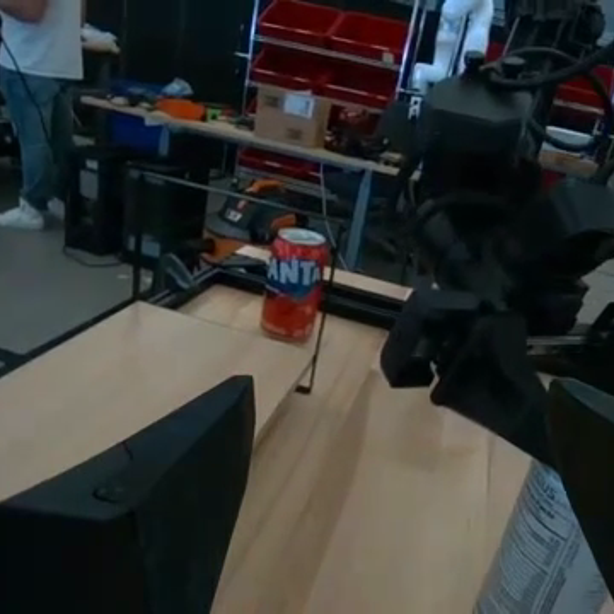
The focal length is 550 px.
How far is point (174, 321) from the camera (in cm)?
54.8
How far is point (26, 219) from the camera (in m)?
3.021
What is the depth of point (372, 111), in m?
3.186
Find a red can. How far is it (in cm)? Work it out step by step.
Location: (299, 248)
Opposite edges: (267, 279), (321, 289)
Size in the image = √((321 - 267)² + (289 - 279)²) = 55 px
True size ≈ 6.3 cm
Distance from the camera = focal length · true size / size in the image = 550 · 6.3 / 55 = 63.0 cm
